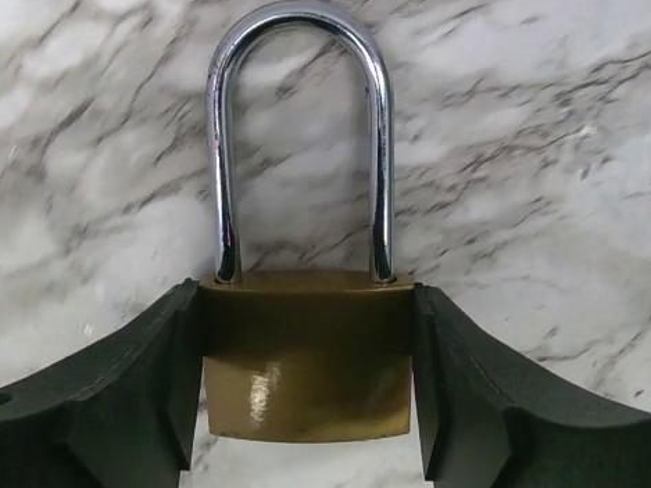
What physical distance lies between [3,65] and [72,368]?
0.085 metres

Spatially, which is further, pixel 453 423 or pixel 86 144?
pixel 86 144

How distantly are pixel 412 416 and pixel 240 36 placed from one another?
4.97 inches

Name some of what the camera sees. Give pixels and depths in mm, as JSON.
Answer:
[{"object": "closed steel shackle", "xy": [300, 125], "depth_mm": 141}, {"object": "brass padlock", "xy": [307, 355], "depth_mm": 139}]

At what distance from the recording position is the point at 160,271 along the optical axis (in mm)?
156

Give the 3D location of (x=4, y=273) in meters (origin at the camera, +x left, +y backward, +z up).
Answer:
(0.091, -0.154, -0.008)

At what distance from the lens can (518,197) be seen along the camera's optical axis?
0.151 meters

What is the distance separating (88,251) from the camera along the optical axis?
0.500 ft

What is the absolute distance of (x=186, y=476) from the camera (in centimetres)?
18.6

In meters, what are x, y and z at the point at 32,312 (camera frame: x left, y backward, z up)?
(0.085, -0.159, -0.020)

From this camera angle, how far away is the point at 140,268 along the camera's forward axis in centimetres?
15.5

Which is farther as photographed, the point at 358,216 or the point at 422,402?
the point at 358,216

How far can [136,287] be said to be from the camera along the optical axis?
15.7 cm

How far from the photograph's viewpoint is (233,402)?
14.5 cm

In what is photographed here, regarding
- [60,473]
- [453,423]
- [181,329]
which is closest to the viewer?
[60,473]

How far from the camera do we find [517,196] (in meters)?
0.151
